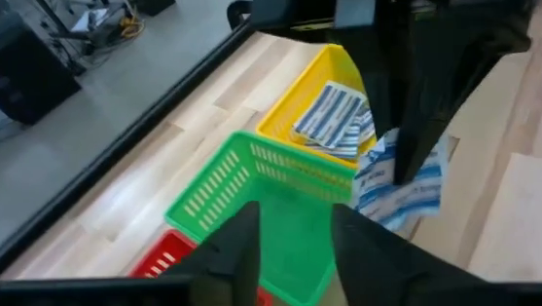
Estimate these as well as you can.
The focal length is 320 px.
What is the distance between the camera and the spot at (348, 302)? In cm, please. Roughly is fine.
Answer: 9 cm
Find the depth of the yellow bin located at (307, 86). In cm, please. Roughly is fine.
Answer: 36 cm
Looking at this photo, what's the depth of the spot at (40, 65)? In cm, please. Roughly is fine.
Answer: 226 cm
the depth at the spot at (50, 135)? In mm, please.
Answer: 2195 mm
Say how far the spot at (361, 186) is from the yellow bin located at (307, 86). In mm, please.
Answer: 234 mm
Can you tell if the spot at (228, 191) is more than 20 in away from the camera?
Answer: nope
